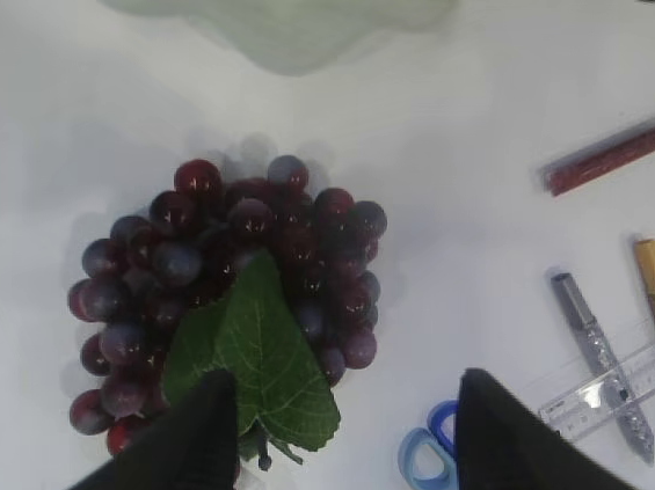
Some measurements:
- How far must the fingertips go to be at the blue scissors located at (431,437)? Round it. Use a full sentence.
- The gap between the jaw tips and the blue scissors located at (431,437) is about 8 in.
